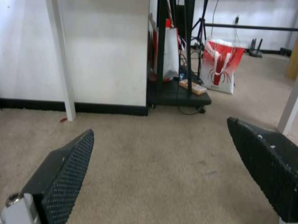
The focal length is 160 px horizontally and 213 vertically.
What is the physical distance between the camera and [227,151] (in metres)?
0.781

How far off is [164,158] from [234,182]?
0.283 meters

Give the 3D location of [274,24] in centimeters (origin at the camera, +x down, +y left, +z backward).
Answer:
(-109.9, -210.1, -273.3)

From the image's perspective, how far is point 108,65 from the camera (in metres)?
0.892

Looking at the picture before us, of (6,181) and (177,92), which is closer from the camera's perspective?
(6,181)

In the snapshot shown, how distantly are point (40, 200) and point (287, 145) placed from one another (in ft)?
0.369

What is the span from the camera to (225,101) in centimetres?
122.7

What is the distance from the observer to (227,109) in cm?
112.1

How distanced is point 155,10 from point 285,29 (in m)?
2.389

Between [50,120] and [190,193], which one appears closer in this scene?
[190,193]

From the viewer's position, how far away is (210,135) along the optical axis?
2.860 ft

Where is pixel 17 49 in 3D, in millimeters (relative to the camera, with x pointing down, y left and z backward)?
(-257, 714, -859)

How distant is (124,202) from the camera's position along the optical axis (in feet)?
1.781

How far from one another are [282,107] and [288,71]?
2.922ft

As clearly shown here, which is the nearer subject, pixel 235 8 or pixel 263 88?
pixel 263 88

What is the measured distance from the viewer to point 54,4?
28.41 inches

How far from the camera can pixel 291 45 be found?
2.775 m
